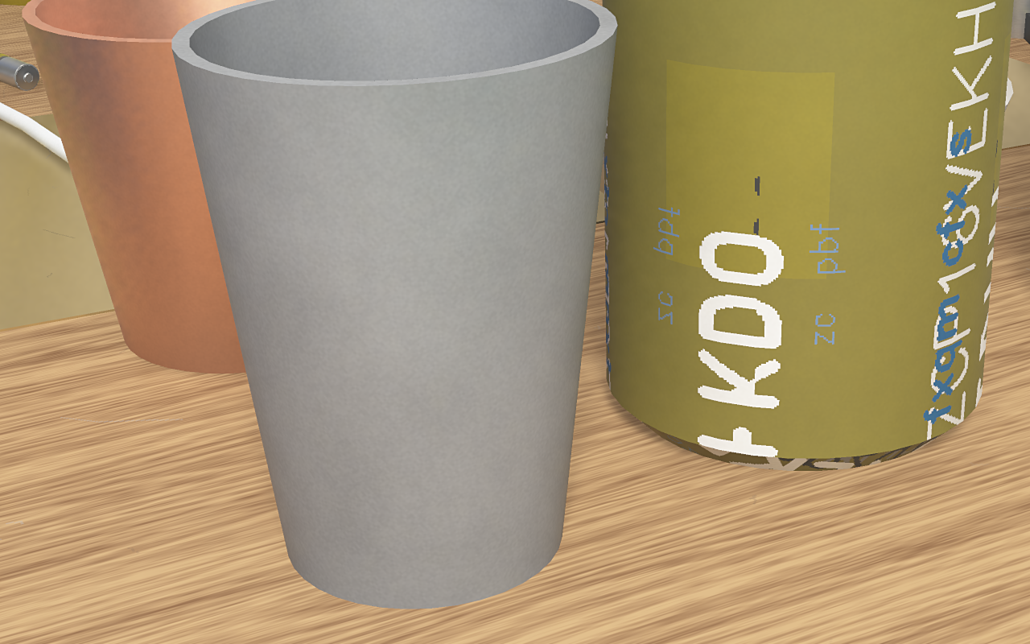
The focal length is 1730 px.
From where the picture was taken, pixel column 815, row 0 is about 31.6 cm away.
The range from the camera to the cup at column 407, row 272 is 28.2 cm.
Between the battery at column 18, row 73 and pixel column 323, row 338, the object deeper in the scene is the battery at column 18, row 73.
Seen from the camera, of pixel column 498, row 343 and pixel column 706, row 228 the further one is pixel column 706, row 228.
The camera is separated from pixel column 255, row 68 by 32.4 cm.
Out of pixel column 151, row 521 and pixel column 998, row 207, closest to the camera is pixel column 151, row 521.
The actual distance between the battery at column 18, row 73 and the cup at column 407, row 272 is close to 42.7 cm.
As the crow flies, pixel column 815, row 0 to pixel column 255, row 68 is 10.5 cm.
